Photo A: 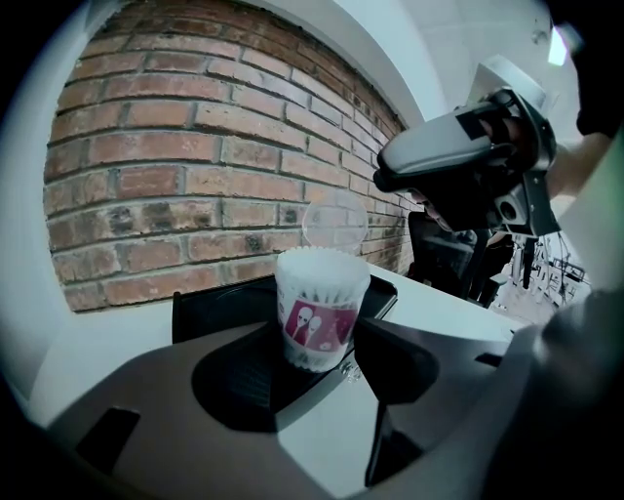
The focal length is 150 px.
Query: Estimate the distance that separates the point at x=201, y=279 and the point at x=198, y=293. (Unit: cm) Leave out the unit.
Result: 12.9
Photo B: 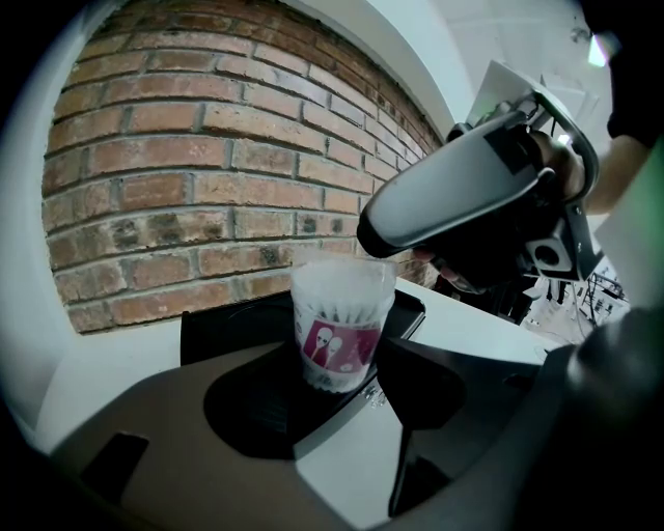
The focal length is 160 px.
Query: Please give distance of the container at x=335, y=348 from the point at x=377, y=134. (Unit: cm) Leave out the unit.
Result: 52.8
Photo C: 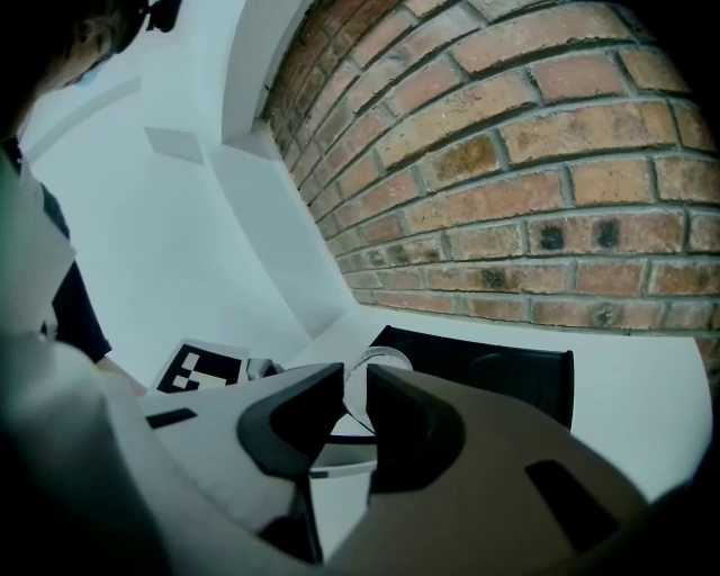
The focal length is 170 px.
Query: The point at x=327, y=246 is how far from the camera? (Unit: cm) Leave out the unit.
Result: 51.6
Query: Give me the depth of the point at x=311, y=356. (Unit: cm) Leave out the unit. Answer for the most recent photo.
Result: 42.9
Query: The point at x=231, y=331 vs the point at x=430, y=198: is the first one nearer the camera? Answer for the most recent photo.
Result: no
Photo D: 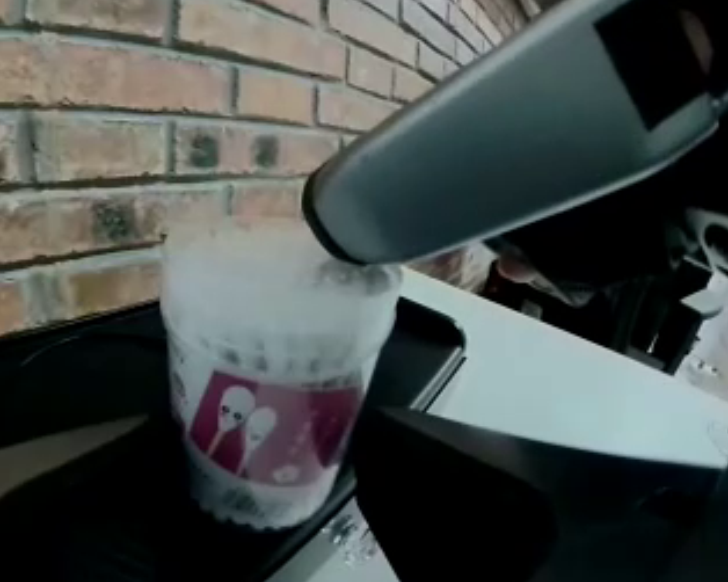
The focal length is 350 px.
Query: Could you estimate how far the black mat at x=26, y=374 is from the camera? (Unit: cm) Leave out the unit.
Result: 9.8
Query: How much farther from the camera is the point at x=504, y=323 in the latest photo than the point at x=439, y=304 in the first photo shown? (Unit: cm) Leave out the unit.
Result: 14.7
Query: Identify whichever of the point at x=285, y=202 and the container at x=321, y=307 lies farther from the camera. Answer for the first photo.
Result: point at x=285, y=202
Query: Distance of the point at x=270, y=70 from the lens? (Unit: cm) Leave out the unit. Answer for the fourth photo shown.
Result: 30.1
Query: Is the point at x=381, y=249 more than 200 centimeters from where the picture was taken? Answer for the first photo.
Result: no
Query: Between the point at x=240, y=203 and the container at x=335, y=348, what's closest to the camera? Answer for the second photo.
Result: container at x=335, y=348
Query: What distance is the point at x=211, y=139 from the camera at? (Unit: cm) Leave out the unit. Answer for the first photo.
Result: 18.4
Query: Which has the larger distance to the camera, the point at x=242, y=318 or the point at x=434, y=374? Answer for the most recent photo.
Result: point at x=434, y=374
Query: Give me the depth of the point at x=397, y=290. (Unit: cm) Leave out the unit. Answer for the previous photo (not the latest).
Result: 40.1
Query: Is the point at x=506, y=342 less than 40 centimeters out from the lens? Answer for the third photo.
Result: yes
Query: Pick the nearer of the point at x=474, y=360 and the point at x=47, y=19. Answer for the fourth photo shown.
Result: point at x=47, y=19
